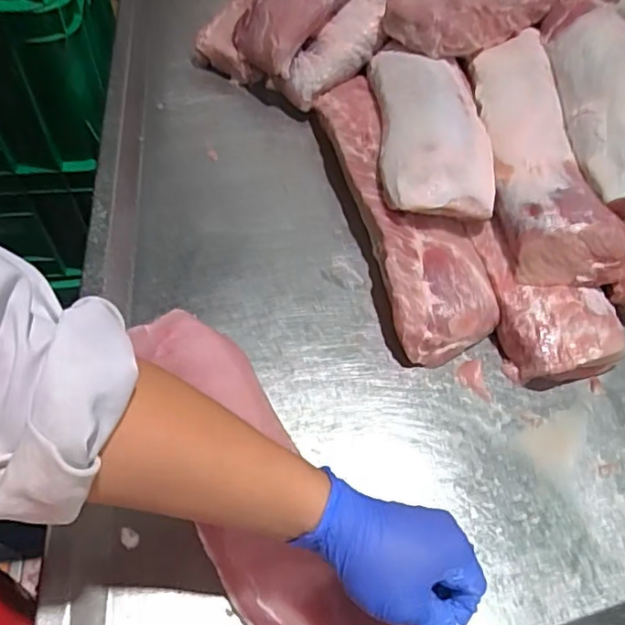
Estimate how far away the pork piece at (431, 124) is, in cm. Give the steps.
Edge pixels: (420, 55), (440, 215)
True size ≈ 20.5 cm
Size in pixels = sqrt((440 - 420)^2 + (215 - 55)^2) = 161 px
Focal length ≈ 580 px
Distance = focal length * true size / size in pixels = 580 * 20.5 / 161 = 73.9 cm
